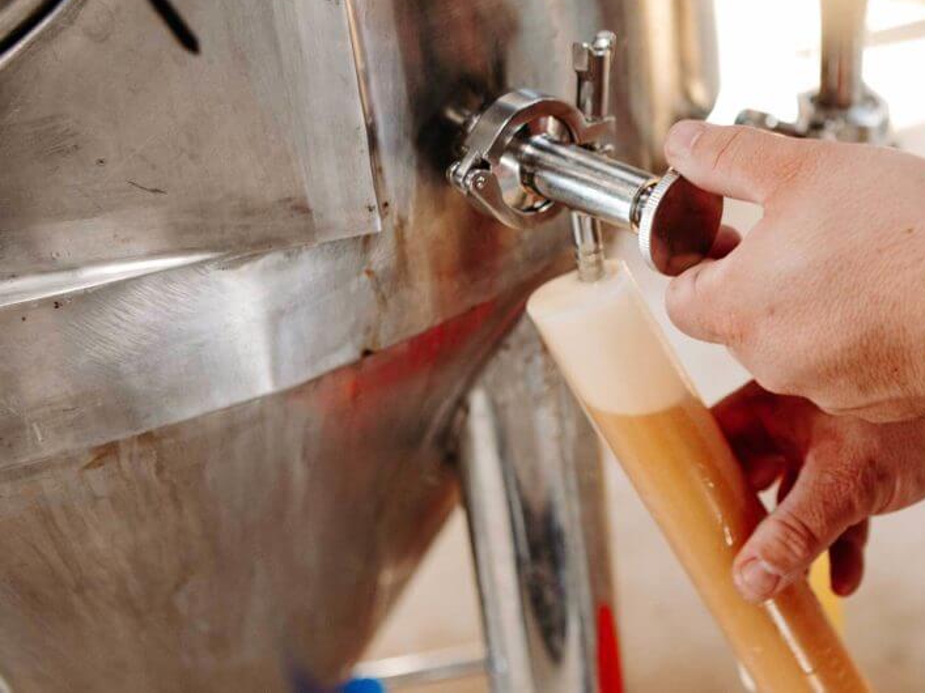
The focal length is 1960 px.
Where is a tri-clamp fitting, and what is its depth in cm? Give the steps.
Pixel: (580, 174)
Edges: (472, 118), (709, 246)
Span in the image = √((709 − 472)² + (246 − 118)²) = 269 px
True span ≈ 9.8 cm
Depth = focal length × true span ÷ span in the image = 1960 × 9.8 ÷ 269 = 71.4 cm
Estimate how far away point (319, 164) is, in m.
0.68
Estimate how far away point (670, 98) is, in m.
0.83
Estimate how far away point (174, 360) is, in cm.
69.0
